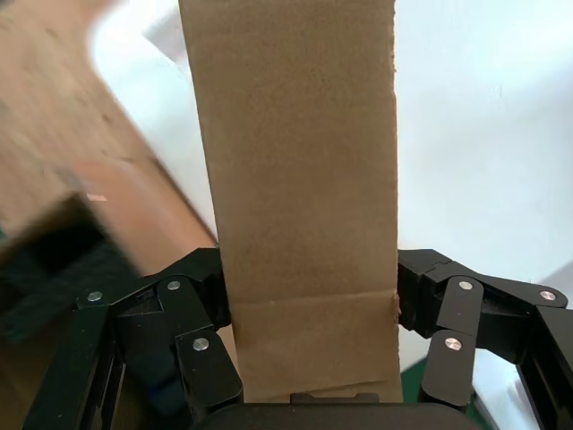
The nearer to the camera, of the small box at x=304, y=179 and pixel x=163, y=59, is the small box at x=304, y=179.
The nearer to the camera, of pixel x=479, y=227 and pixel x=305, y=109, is pixel x=305, y=109.
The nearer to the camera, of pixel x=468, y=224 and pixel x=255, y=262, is pixel x=255, y=262.
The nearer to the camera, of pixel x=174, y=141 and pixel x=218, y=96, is pixel x=218, y=96.
